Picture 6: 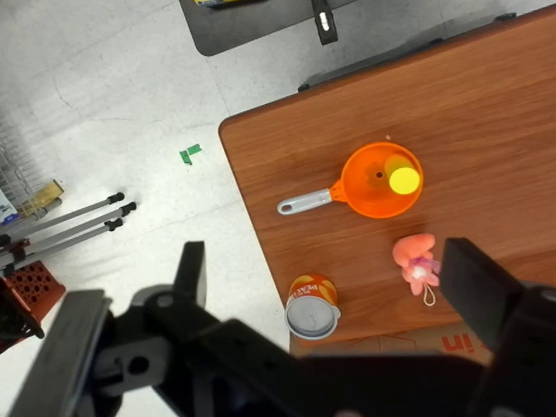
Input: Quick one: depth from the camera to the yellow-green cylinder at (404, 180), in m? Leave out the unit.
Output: 0.462
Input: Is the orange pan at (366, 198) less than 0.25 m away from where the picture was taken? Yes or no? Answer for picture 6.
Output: No
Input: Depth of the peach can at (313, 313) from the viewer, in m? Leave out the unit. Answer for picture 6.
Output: 0.566
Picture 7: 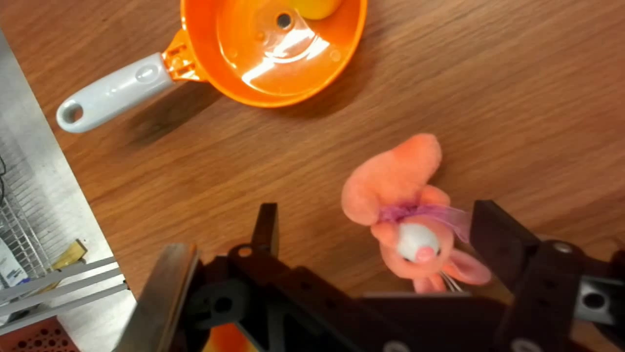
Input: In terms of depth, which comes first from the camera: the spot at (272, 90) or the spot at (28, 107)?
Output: spot at (272, 90)
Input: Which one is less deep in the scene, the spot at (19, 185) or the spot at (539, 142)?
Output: spot at (539, 142)
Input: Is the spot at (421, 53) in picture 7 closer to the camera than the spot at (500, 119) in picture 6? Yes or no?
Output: Yes
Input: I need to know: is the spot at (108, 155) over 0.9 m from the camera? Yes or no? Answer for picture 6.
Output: Yes
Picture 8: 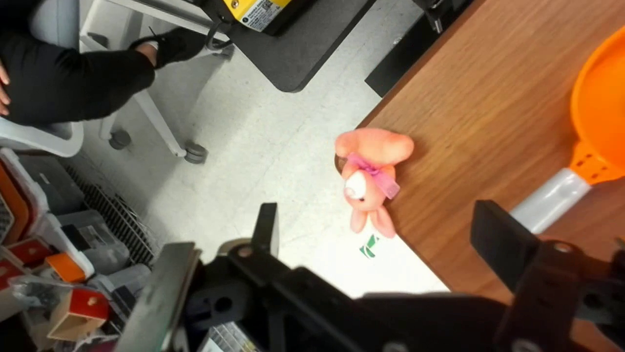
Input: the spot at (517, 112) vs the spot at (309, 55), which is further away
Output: spot at (309, 55)
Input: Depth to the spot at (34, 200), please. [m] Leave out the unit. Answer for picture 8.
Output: 1.157
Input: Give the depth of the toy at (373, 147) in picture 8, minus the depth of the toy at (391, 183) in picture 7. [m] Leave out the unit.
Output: 0.102
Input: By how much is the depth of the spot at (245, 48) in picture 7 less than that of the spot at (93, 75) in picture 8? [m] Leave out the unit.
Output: 0.536
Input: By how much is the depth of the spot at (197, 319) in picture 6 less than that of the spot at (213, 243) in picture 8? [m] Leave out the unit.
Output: 1.219
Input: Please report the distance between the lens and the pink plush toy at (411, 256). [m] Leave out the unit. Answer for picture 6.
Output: 0.550
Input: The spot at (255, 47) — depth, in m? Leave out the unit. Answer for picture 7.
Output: 0.199
